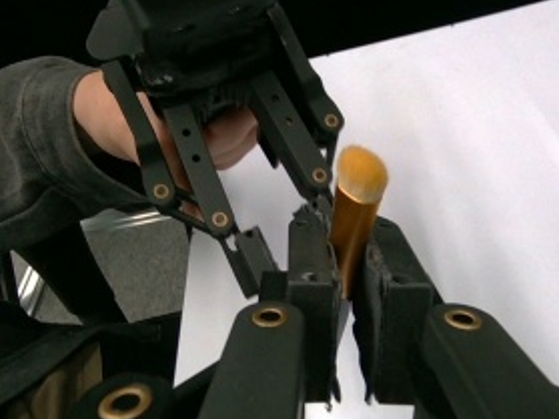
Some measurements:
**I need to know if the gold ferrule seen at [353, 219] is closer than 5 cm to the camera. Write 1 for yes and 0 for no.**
0

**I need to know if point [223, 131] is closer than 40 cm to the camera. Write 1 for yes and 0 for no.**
1

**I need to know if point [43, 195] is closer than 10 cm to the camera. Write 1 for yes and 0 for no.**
0

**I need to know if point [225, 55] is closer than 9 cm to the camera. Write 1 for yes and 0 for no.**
0

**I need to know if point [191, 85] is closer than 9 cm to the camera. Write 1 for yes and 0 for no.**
0

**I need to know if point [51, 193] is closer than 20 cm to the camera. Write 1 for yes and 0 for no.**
0

